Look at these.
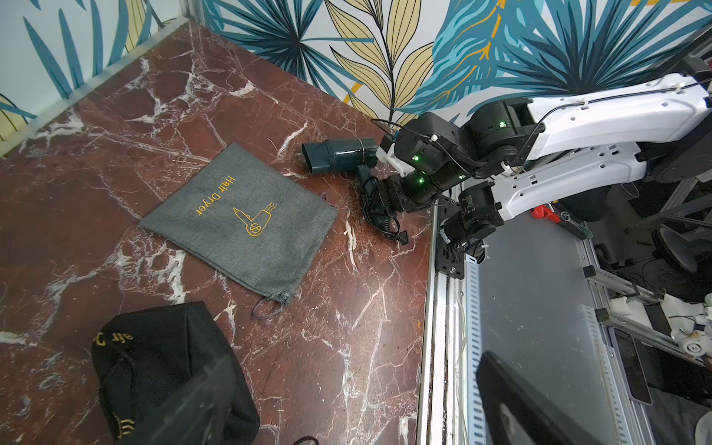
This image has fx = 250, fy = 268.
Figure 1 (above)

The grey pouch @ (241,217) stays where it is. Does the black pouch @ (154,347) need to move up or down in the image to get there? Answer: up
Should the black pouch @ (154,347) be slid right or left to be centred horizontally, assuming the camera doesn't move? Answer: right
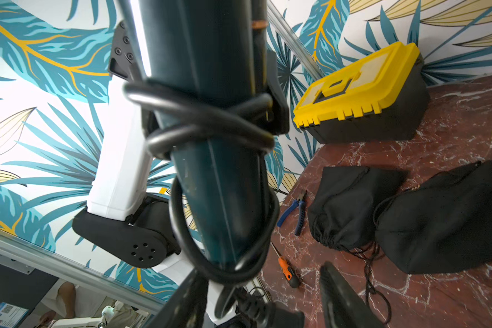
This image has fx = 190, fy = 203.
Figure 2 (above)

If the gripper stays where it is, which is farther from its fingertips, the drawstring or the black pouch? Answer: drawstring
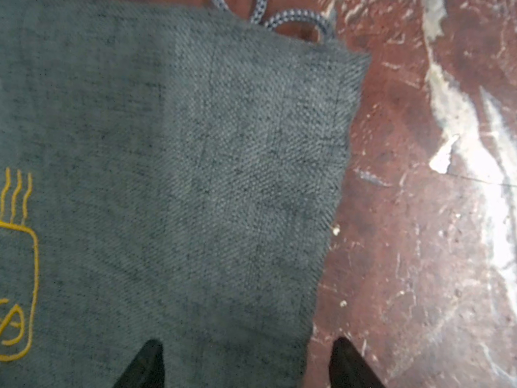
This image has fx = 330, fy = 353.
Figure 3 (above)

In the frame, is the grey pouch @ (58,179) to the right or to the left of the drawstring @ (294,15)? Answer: left
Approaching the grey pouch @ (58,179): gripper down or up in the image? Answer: up
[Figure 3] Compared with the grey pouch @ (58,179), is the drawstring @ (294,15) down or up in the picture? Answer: up
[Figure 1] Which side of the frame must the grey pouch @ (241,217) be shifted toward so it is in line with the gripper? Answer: right
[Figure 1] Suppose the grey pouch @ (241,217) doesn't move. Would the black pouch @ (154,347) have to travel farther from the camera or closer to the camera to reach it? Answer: farther
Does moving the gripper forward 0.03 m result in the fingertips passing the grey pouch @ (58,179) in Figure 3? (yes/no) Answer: No
